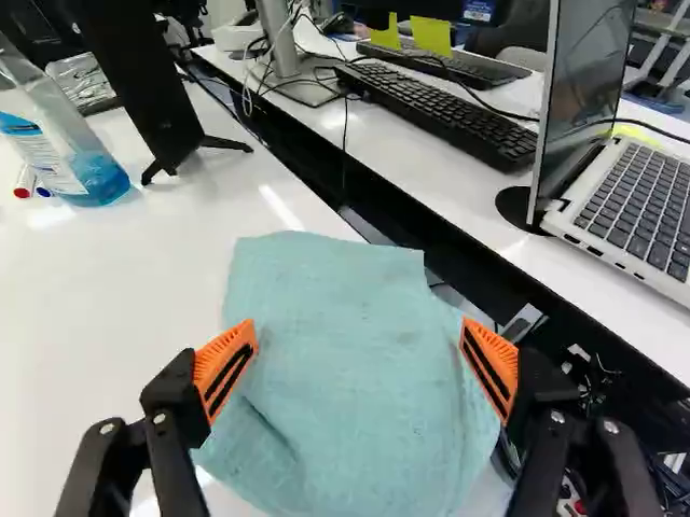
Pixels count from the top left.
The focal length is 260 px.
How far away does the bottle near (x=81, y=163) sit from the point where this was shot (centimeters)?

28.1

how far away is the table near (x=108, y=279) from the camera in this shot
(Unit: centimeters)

25.2

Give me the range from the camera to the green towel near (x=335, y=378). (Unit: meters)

0.161

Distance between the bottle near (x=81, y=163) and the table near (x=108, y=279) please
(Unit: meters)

0.147

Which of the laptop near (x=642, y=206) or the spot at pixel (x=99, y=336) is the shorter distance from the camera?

spot at pixel (x=99, y=336)

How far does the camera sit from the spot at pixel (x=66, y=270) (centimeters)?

25.8

